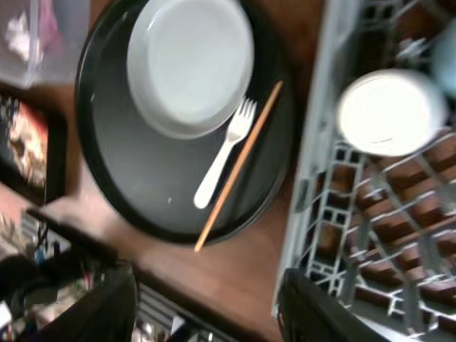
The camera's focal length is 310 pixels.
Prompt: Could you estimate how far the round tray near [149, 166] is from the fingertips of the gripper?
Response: 39.0 centimeters

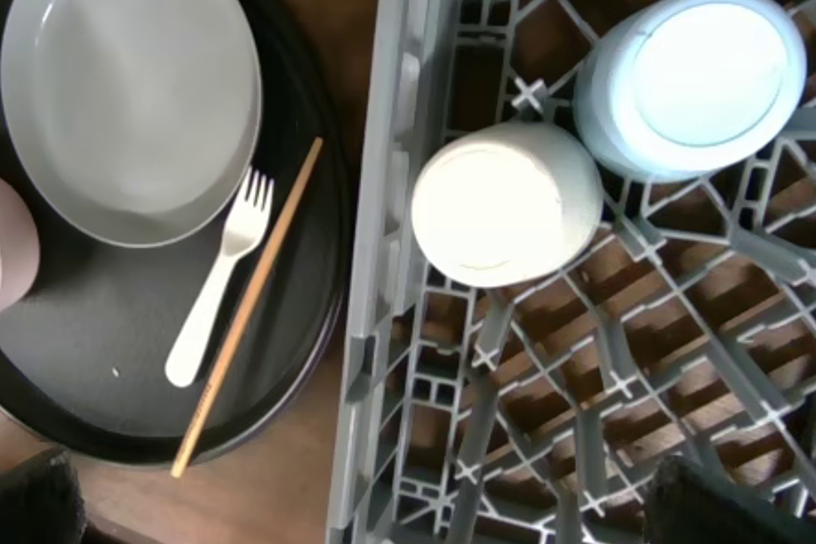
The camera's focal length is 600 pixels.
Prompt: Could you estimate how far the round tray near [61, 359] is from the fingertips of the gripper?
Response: 41.5 centimeters

